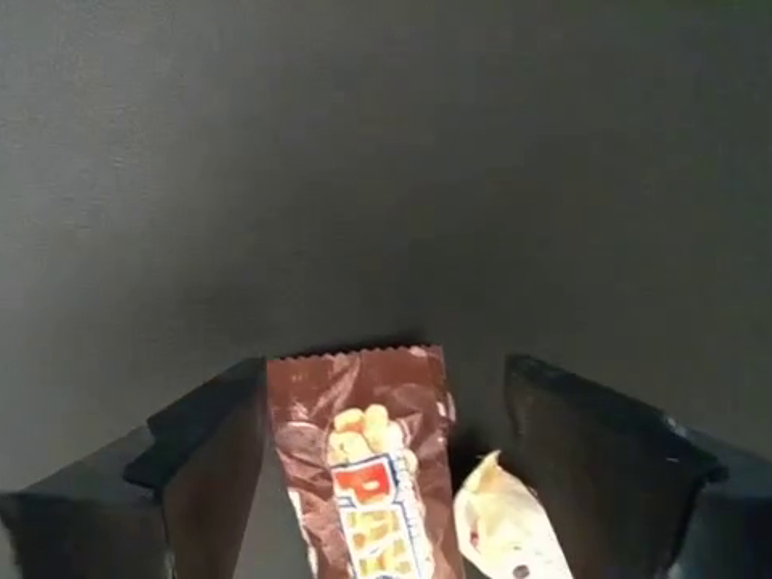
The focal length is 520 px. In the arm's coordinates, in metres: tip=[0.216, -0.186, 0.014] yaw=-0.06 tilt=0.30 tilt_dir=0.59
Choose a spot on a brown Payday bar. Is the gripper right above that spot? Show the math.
Brown Payday bar: at (361, 459)
Spot straight below the gripper: (370, 370)
Error right in the image ~ -0.004 m
Error up in the image ~ -0.018 m
Image right, in the arm's axes = (cos(yaw), sin(yaw)) = (cos(-0.06), sin(-0.06)) = (0.998, -0.060)
Image up, in the arm's axes = (-sin(yaw), cos(yaw)) = (0.060, 0.998)
Move = error right * image right + error up * image up = -0.004 * (0.998, -0.060) + (-0.018) * (0.060, 0.998) = (-0.005, -0.018) m
New position = tip + move = (0.216, -0.186) + (-0.005, -0.018) = (0.211, -0.204) m
Distance to move = sqrt((-0.005)**2 + (-0.018)**2) = 0.019 m
Lined up (within 0.02 m)? 0.019 < 0.02, so yes
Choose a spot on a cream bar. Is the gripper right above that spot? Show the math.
Cream bar: at (505, 523)
Spot straight below the gripper: (370, 370)
Error right in the image ~ 0.032 m
Error up in the image ~ -0.039 m
Image right, in the arm's axes = (cos(yaw), sin(yaw)) = (cos(-0.06), sin(-0.06)) = (0.998, -0.060)
Image up, in the arm's axes = (-sin(yaw), cos(yaw)) = (0.060, 0.998)
Move = error right * image right + error up * image up = 0.032 * (0.998, -0.060) + (-0.039) * (0.060, 0.998) = (0.030, -0.041) m
New position = tip + move = (0.216, -0.186) + (0.030, -0.041) = (0.246, -0.227) m
Distance to move = sqrt(0.030**2 + (-0.041)**2) = 0.051 m
Lined up (within 0.02 m)? 0.051 >= 0.02, so no
